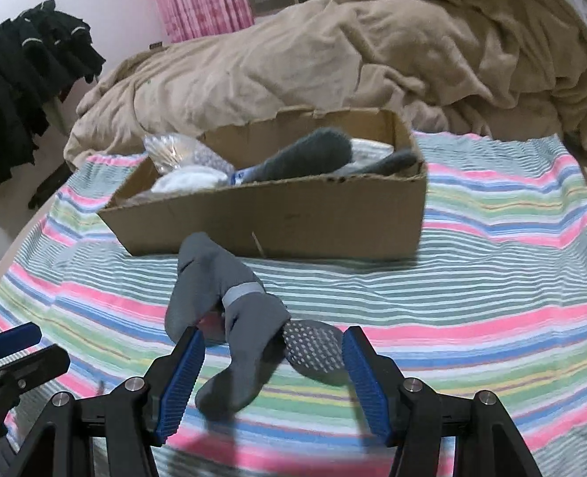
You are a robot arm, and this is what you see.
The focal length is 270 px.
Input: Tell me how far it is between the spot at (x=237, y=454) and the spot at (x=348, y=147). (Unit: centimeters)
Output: 17.1
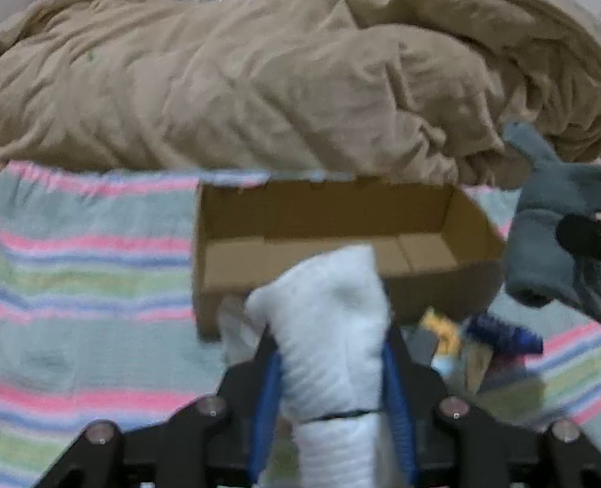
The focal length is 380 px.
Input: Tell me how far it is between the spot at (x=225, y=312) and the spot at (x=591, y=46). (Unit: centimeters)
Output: 57.9
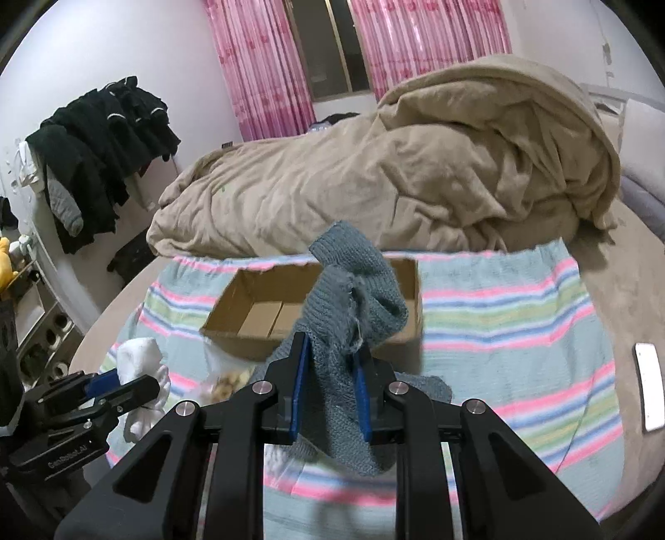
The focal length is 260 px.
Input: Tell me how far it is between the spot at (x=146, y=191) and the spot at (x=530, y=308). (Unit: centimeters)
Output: 193.2
